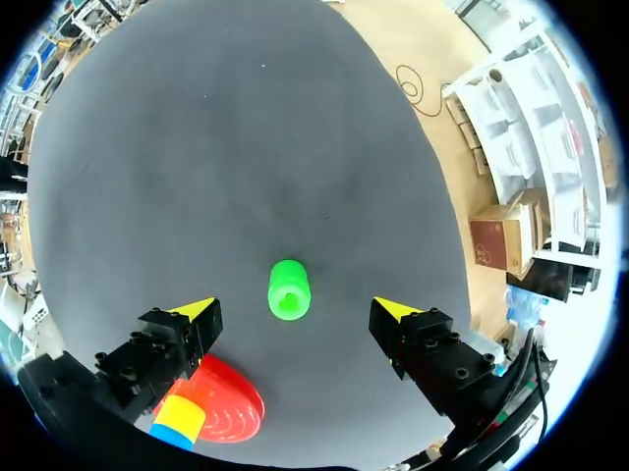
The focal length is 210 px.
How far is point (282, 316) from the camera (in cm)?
10.8
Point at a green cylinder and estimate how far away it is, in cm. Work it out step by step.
Pixel: (287, 288)
Endpoints: (267, 289), (311, 289)
Span in pixels = 311 - 267 = 44 px
Real span ≈ 2.5 cm
Distance = focal length · real span / span in pixels = 210 · 2.5 / 44 = 11.9 cm
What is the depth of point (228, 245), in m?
0.156
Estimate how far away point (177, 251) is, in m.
0.153
